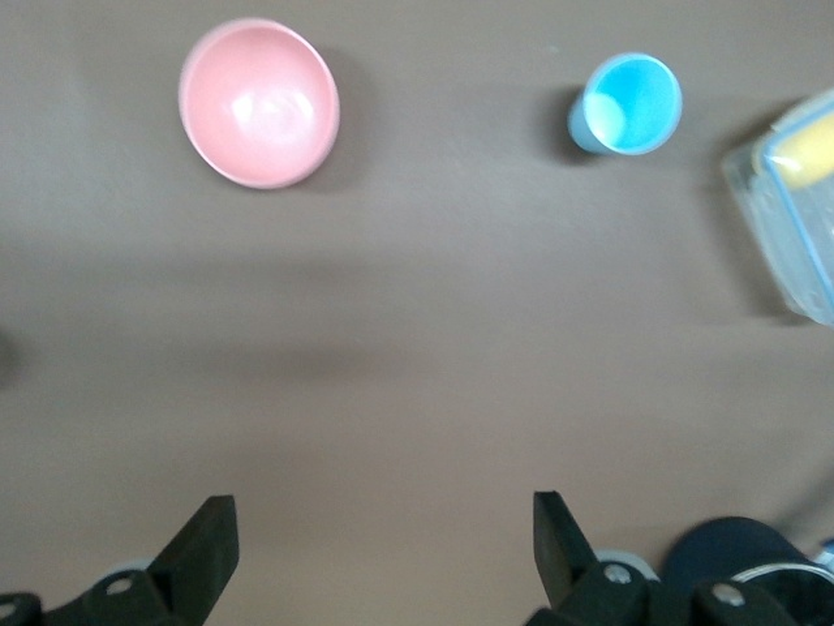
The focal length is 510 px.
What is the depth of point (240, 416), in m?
0.542
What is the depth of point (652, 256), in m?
0.513
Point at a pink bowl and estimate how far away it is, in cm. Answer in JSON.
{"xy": [258, 98], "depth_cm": 46.9}
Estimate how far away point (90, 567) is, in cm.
57.4
